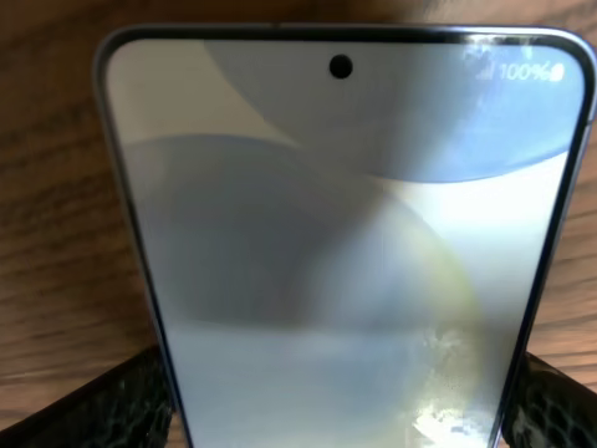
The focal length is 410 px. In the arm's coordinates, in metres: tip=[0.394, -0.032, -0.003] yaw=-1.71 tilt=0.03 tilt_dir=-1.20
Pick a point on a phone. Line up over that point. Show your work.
Phone: at (347, 157)
Where the gripper would land: (340, 367)
Error right in the picture ≈ 0.001 m
Error up in the picture ≈ 0.054 m
Picture right, in the arm's axes = (cos(yaw), sin(yaw)) = (cos(-1.71), sin(-1.71)) = (-0.139, -0.990)
Picture up, in the arm's axes = (-sin(yaw), cos(yaw)) = (0.990, -0.139)
Move = error right × picture right + error up × picture up = 0.001 × (-0.139, -0.990) + 0.054 × (0.990, -0.139) = (0.053, -0.008) m
New position = tip + move = (0.394, -0.032) + (0.053, -0.008) = (0.447, -0.040) m
Distance to move = √(0.053² + (-0.008)²) = 0.054 m
Lined up already (within 0.02 m)? 0.054 ≥ 0.02, so no
